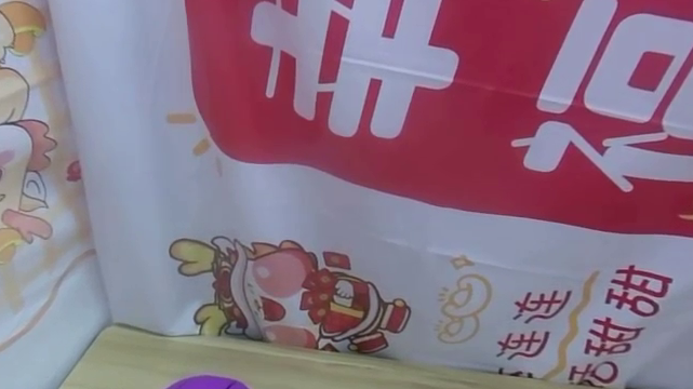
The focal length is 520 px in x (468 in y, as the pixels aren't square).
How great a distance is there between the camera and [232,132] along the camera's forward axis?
0.591 metres

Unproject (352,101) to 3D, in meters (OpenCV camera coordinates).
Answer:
(0.005, -0.105, 0.535)

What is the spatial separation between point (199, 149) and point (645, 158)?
0.487 metres

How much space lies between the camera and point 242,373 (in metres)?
0.704

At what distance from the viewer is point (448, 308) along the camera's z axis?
0.674 meters

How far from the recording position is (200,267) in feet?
2.359

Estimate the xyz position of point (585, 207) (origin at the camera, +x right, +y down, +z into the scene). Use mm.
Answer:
(265, 17, 596)

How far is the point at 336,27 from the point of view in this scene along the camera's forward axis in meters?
0.498

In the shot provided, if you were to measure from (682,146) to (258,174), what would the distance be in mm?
447

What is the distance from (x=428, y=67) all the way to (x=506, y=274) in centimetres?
30.0

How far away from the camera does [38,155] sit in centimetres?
57.2

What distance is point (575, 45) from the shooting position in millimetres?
498

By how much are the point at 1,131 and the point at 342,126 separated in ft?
1.128

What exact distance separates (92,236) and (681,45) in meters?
0.696

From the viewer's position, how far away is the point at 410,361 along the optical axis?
758 millimetres

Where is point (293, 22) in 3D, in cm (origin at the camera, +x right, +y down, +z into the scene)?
(-5.3, -18.6, 51.2)

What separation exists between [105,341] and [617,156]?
0.722 metres

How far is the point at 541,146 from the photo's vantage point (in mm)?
549
